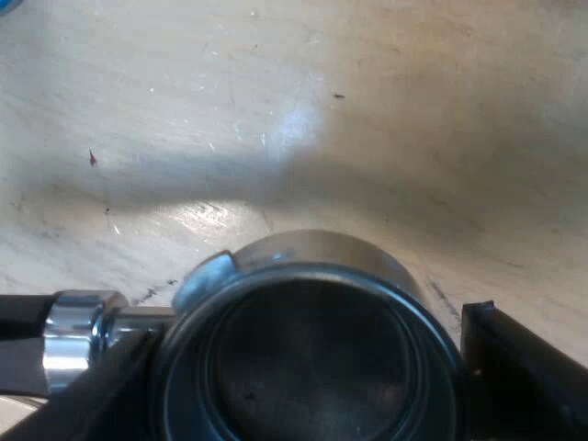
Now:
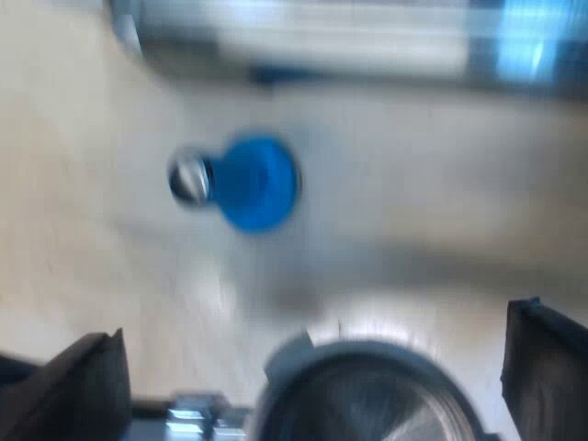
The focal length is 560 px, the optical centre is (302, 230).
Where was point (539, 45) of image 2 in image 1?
out of view
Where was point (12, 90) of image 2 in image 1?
out of view
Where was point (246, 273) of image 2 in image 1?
out of view
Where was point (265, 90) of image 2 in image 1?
out of view
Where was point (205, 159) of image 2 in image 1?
out of view
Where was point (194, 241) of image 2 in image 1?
out of view
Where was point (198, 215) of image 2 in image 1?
out of view
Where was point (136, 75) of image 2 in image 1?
out of view
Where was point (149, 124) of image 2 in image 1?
out of view
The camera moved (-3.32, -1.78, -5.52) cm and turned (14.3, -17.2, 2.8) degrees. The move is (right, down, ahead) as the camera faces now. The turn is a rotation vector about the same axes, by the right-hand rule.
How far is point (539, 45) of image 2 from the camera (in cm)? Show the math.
Match in image 1: out of view, so can't triangulate
Depth by eye ≈ 20.3 cm
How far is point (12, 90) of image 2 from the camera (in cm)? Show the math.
Match in image 1: out of view, so can't triangulate
Depth by eye ≈ 38.6 cm
